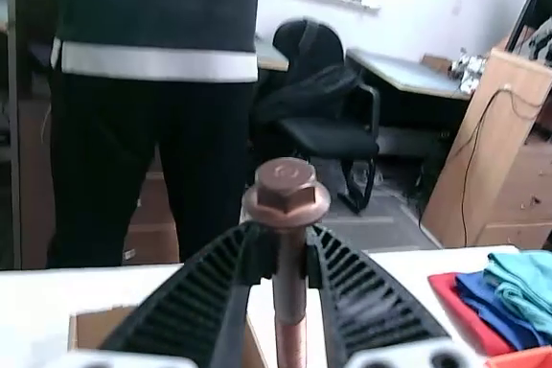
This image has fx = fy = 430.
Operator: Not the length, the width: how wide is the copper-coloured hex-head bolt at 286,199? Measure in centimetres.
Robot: 2.1 centimeters
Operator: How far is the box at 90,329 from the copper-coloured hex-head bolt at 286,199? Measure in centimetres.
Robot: 38.6 centimeters
